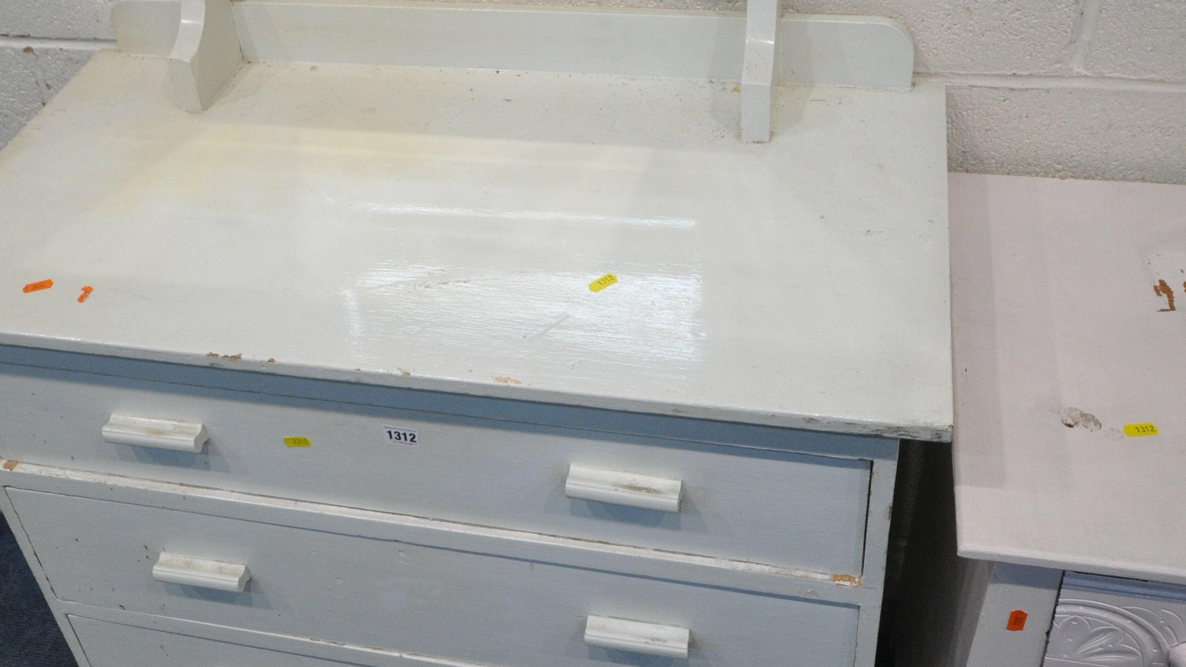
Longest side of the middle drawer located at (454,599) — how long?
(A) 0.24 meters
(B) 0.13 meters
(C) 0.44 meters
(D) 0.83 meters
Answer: D
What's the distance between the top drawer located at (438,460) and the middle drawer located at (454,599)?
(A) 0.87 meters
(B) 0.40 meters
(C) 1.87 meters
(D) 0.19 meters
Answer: D
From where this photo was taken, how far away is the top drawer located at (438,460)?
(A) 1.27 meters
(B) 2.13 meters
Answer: A
